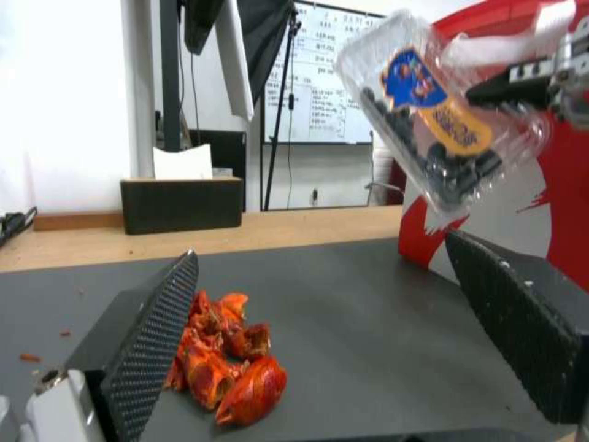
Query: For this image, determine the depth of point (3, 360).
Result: ~25.7 centimetres
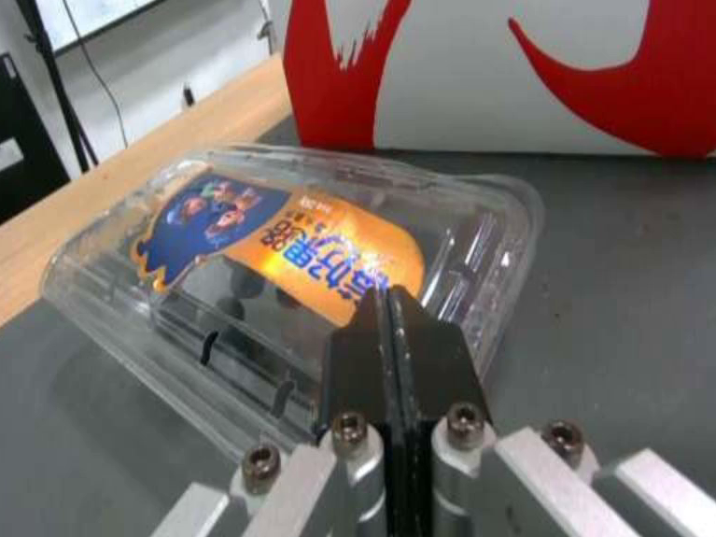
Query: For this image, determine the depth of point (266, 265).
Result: ~15.1 centimetres
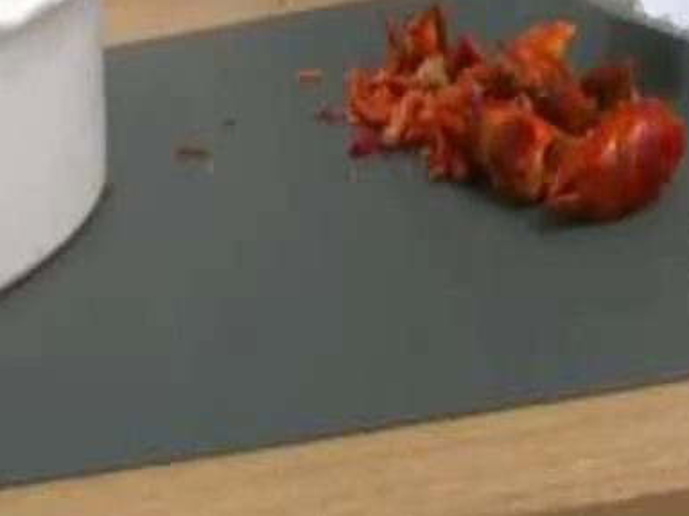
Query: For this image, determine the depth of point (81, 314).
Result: ~33.7 centimetres
